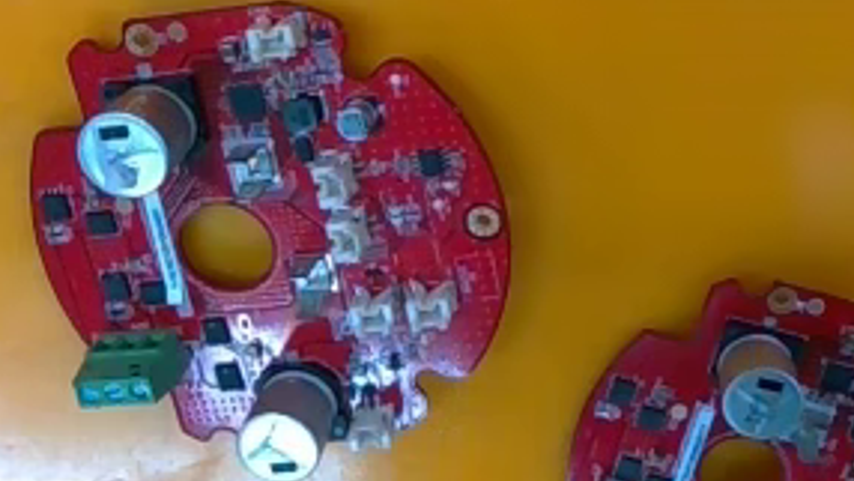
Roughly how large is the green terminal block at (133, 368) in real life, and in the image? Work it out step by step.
Actual span ≈ 1.9 cm
Opposite edges: (79, 375), (186, 363)
Span in the image = √((186 − 79)² + (375 − 363)²) = 108 px
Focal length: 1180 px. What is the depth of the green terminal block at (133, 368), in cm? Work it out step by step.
Depth = focal length × actual span ÷ span in the image = 1180 × 1.9 ÷ 108 = 20.8 cm
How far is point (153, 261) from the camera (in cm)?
22.6
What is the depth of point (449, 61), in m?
0.224
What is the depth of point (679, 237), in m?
0.242
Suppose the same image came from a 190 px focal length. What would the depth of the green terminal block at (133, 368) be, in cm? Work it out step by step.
Depth = focal length × actual span ÷ span in the image = 190 × 1.9 ÷ 108 = 3.3 cm
